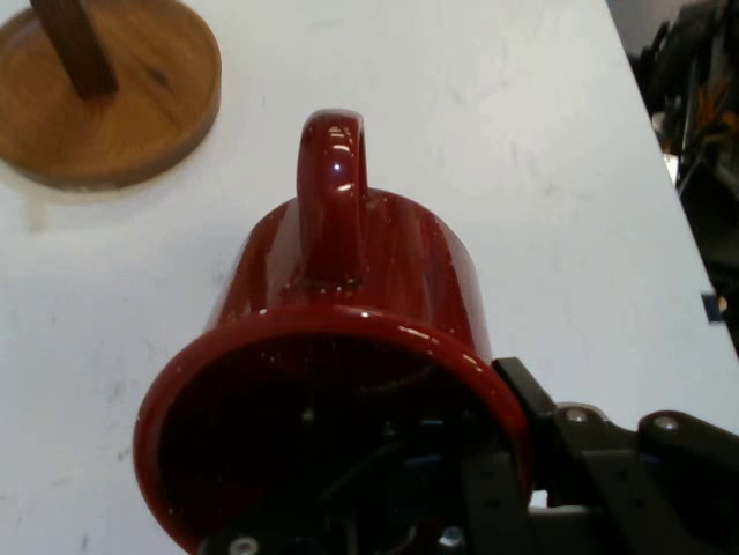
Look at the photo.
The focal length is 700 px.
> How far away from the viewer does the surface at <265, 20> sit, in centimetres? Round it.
About 46 cm.
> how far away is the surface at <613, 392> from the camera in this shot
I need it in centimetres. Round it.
About 34 cm.
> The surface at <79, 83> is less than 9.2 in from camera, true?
No.
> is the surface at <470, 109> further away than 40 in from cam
No.
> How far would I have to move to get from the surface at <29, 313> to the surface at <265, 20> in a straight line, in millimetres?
About 235 mm.
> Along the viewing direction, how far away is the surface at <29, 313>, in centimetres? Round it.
About 36 cm.
